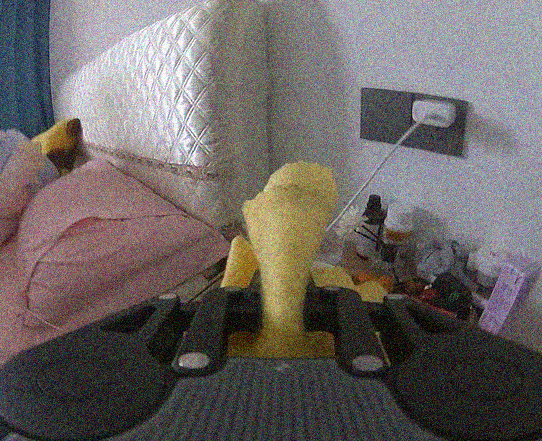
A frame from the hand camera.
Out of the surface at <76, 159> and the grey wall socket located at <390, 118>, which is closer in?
The grey wall socket located at <390, 118>.
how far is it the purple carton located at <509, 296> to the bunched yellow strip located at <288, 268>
33.4 cm.
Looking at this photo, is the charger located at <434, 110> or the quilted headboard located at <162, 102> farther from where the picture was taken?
The quilted headboard.
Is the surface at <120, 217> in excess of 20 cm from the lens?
Yep.
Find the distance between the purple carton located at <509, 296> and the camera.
26.6 cm.
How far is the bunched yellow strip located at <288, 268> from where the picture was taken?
10.3 cm.
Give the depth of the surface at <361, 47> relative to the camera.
40.2 cm.
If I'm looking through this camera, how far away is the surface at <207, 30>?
44.0 cm.
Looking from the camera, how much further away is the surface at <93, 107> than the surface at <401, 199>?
41.3 cm.
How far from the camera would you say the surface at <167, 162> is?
61.2 cm.
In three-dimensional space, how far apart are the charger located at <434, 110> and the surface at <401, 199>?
17.4 cm.
